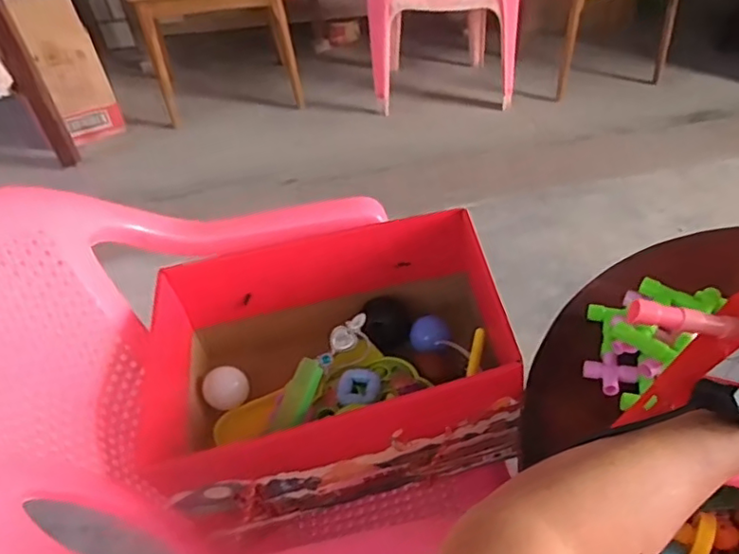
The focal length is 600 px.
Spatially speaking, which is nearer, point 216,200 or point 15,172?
point 216,200

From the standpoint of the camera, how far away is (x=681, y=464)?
0.31 m

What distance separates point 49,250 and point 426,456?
1.464 ft

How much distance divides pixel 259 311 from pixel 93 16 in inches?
82.02

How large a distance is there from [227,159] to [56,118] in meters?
0.48

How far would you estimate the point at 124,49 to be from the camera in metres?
2.52

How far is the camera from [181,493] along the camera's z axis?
61.3 centimetres

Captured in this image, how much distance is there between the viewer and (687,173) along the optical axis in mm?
1581

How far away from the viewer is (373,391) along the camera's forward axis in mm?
732

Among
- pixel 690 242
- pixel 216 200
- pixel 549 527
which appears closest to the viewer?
pixel 549 527

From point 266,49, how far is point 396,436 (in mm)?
1933

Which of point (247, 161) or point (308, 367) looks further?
point (247, 161)

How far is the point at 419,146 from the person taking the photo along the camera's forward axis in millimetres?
2047

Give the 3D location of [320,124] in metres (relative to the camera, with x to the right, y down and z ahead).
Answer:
(-0.143, -0.490, 2.108)

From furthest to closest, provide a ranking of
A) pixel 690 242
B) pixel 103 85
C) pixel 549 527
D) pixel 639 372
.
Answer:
1. pixel 103 85
2. pixel 690 242
3. pixel 639 372
4. pixel 549 527

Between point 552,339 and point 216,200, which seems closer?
point 552,339

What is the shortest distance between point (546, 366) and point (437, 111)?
1.57m

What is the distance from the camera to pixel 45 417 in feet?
1.90

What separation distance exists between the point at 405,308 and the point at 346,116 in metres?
1.38

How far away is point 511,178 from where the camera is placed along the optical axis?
1.73m

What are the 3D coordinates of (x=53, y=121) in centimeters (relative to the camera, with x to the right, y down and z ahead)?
(-83.8, -40.4, 184.6)

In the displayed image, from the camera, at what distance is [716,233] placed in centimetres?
74.5

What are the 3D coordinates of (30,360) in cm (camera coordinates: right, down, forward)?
(-31.0, 8.3, 60.5)
